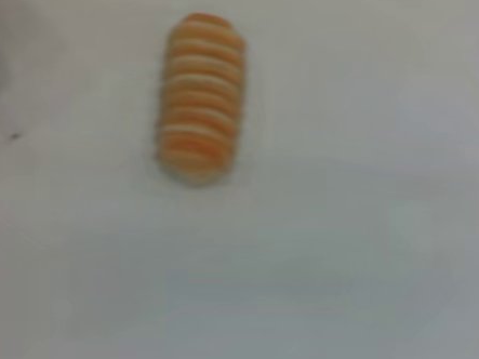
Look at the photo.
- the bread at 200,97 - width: 6.2 centimeters
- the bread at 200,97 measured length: 14.0 centimeters
